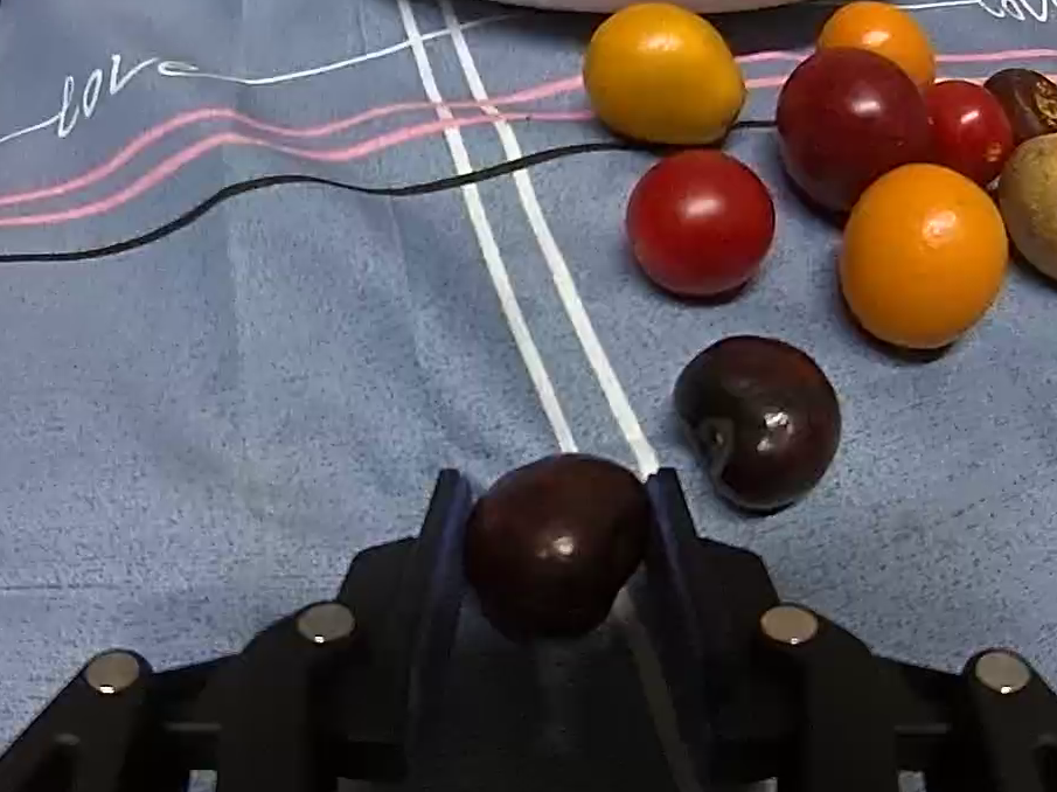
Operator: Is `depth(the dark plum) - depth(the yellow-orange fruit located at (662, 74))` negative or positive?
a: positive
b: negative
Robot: b
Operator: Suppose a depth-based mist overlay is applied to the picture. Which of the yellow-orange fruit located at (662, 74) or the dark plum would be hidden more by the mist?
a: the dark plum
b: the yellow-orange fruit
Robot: b
